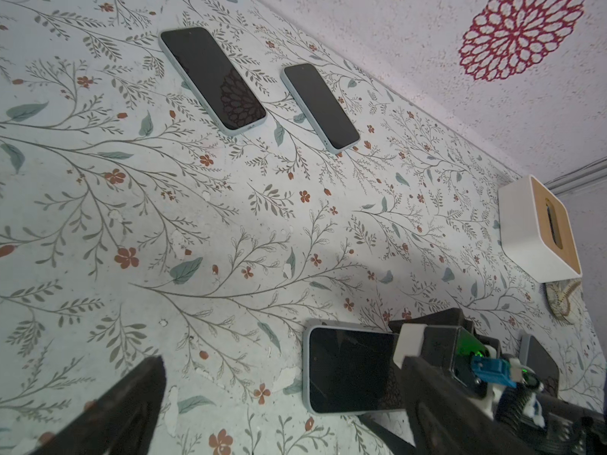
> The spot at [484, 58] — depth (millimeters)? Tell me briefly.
I'd say 539 mm.
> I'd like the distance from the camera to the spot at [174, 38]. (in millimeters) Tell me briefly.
It's 304 mm away.
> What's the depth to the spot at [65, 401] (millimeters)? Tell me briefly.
I'd estimate 164 mm.
